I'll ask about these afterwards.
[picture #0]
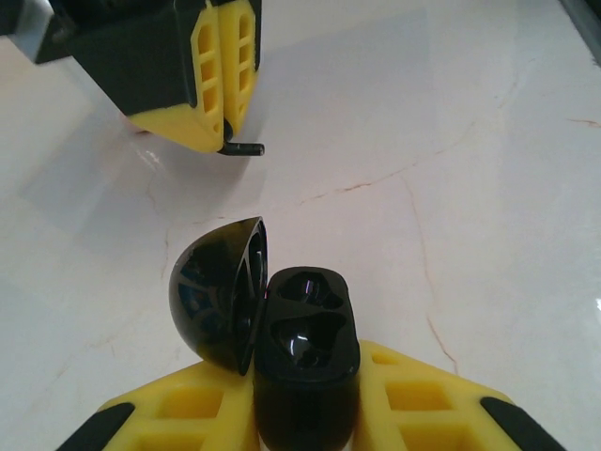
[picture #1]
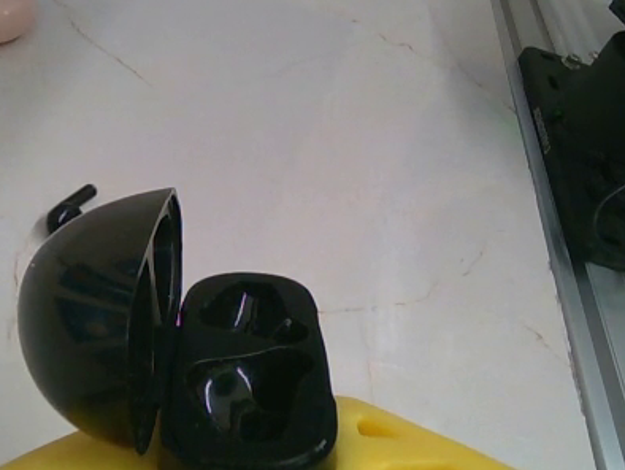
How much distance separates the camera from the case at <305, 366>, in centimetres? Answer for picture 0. 7.0 cm
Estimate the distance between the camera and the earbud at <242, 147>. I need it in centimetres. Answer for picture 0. 17.9 cm
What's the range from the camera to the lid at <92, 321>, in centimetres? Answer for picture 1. 6.3 cm
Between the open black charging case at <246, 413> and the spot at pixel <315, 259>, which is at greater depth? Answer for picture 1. The spot at pixel <315, 259>
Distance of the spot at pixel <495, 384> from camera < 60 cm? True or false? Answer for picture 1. True
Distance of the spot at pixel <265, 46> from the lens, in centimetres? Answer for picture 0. 34.5 cm
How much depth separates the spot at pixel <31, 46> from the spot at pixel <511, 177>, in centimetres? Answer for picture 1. 5.5 cm
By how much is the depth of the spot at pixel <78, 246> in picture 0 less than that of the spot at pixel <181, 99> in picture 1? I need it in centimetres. 7.5 cm
